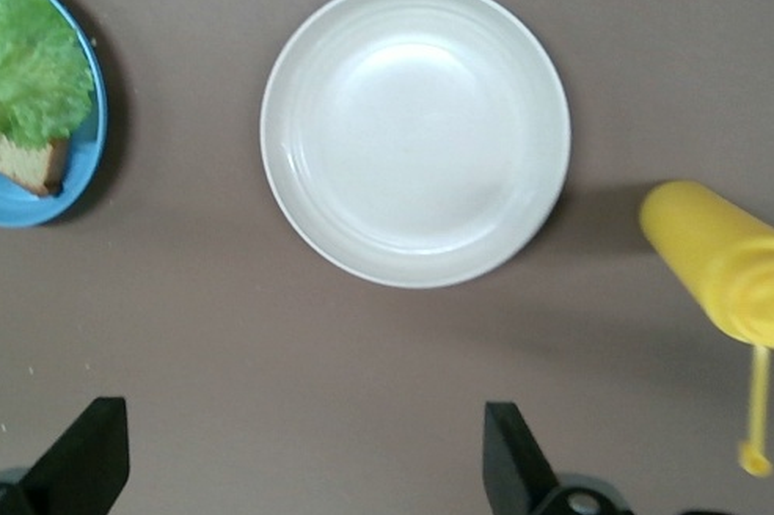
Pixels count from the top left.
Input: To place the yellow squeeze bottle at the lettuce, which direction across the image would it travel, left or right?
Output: left
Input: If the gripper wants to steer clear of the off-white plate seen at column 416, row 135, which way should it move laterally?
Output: left
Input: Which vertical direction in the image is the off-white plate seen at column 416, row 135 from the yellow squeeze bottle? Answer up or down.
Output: up
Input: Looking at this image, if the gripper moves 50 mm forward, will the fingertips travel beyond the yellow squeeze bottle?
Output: no
